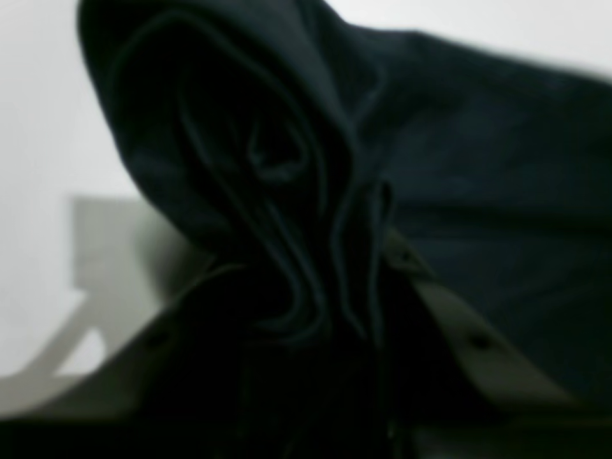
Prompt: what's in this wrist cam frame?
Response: A blurry close-up of dark, bunched-up fabric over a white surface, with dark gripper parts along the bottom edge.

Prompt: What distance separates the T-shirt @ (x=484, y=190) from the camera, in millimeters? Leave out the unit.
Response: 143

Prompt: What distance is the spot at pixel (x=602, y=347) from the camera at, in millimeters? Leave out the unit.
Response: 148

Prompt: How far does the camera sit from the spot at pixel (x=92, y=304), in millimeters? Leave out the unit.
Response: 136

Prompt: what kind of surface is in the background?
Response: a plain white surface

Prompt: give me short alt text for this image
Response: Dark folded cloth seen up close at a robot gripper.

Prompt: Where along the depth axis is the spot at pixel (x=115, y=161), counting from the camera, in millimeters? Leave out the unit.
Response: 132

